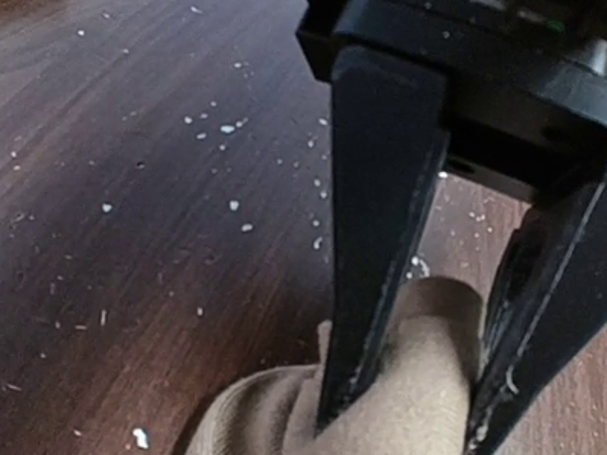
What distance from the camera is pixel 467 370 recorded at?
0.092m

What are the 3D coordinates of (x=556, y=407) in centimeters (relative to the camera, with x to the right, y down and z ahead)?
(8.4, 6.0, 14.9)

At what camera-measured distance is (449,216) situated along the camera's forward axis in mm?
199

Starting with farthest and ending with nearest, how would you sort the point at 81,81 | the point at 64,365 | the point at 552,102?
the point at 81,81
the point at 64,365
the point at 552,102

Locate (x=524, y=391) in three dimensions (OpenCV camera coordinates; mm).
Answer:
(39, 29, 82)

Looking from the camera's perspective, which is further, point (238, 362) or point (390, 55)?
point (238, 362)

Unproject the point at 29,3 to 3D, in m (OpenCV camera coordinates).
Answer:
(-0.139, -0.111, 0.216)

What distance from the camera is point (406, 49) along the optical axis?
7.9cm

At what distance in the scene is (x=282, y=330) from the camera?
141 mm

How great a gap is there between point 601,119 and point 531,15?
0.021m

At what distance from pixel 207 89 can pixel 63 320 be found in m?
0.119

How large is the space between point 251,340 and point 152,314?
2.8 cm

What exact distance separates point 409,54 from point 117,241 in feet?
0.335

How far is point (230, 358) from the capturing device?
0.131 meters

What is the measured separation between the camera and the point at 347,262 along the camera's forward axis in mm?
87

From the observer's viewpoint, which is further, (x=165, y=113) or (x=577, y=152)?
(x=165, y=113)

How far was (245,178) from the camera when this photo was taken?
178mm

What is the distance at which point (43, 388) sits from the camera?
0.358 ft

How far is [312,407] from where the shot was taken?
101 millimetres

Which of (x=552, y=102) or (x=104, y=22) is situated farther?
(x=104, y=22)

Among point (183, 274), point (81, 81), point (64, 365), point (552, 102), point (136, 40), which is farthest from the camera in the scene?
point (136, 40)

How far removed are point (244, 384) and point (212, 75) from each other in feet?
0.461

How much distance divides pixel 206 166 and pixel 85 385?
0.288 ft
